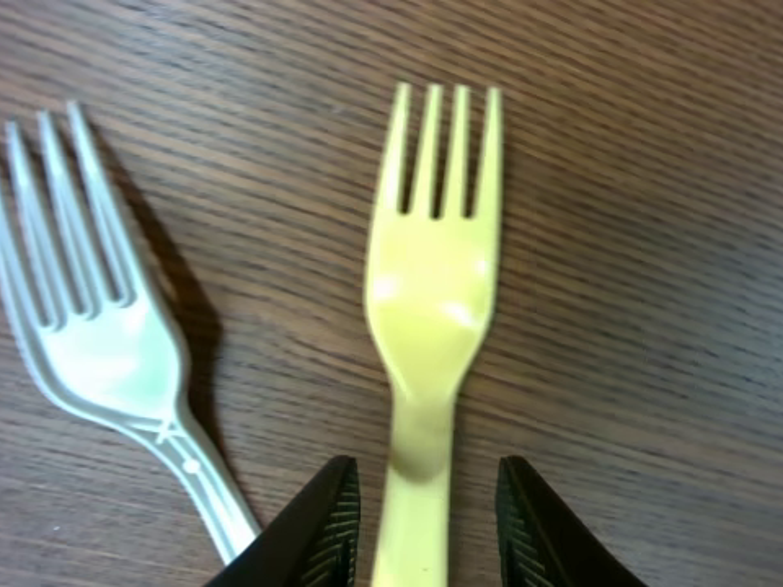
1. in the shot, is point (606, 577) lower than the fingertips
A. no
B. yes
B
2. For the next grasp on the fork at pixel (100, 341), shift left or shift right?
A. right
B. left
B
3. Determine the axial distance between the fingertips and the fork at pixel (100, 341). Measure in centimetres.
1.3 centimetres
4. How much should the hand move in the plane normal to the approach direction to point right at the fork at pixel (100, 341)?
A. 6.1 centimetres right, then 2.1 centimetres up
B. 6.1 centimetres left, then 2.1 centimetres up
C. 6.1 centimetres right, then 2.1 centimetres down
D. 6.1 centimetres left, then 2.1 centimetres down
B
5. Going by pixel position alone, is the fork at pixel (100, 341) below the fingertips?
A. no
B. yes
A
